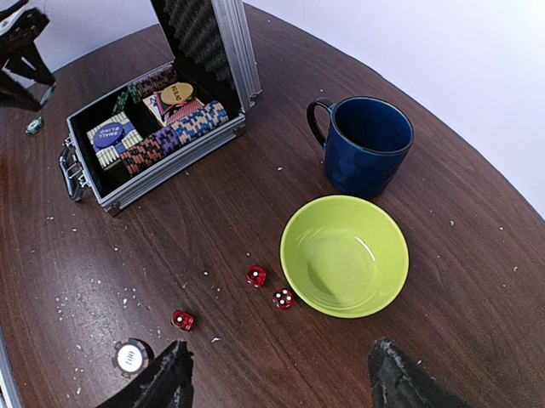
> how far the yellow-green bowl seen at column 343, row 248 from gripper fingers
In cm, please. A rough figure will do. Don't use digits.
Nineteen centimetres.
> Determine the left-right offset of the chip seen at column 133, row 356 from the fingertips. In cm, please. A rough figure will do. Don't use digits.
Fourteen centimetres left.
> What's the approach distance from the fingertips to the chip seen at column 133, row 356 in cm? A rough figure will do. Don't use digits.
Eight centimetres.
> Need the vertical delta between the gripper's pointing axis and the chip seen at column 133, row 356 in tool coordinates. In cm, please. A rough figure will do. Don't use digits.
Thirteen centimetres down.
